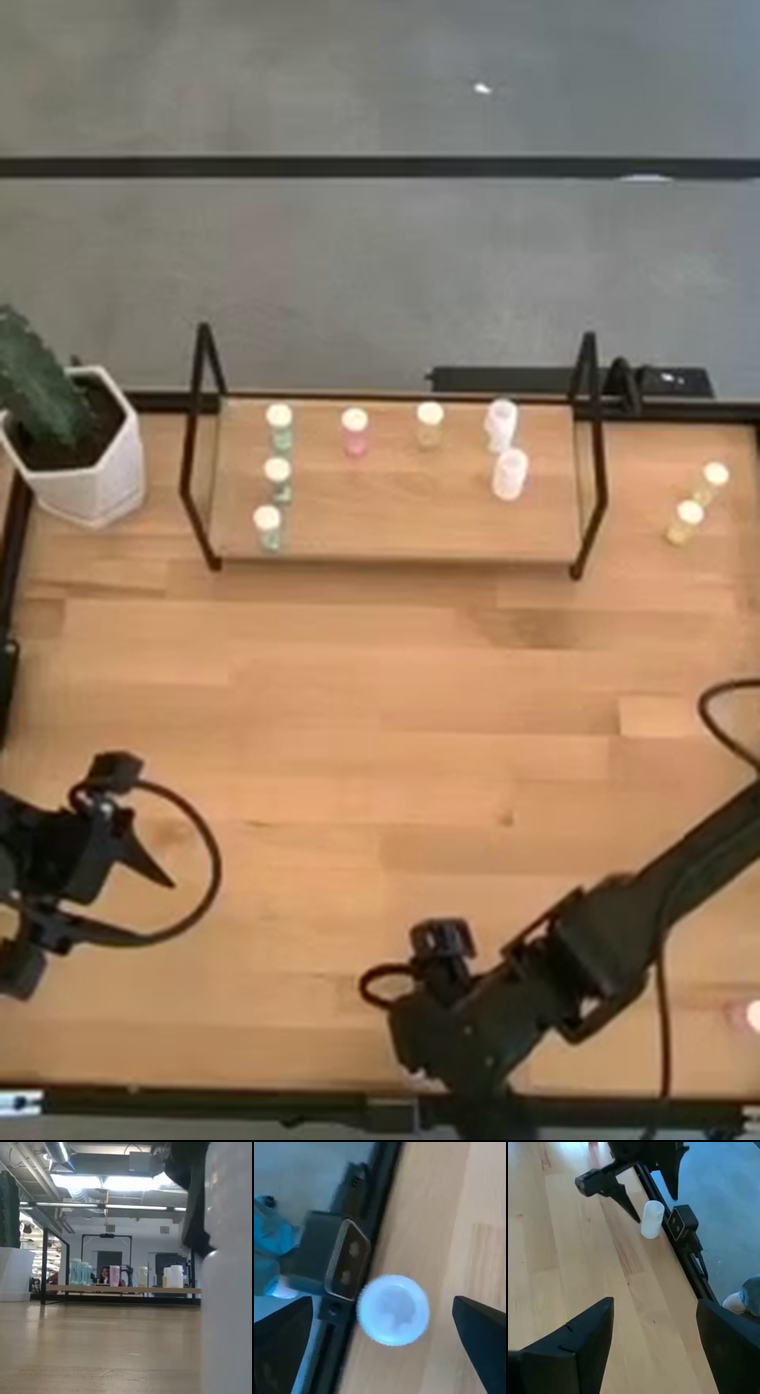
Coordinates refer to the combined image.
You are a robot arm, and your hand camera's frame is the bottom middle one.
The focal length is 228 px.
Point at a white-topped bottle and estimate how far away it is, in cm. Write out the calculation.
Pixel: (393, 1310)
Edges: (357, 1310), (429, 1310)
Span in pixels = 429 - 357 = 72 px
Physical span ≈ 3.4 cm
Distance = focal length × physical span / span in pixels = 228 × 3.4 / 72 = 10.8 cm
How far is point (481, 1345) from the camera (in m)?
0.085
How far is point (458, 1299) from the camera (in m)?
0.103
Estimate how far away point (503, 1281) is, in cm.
14.7
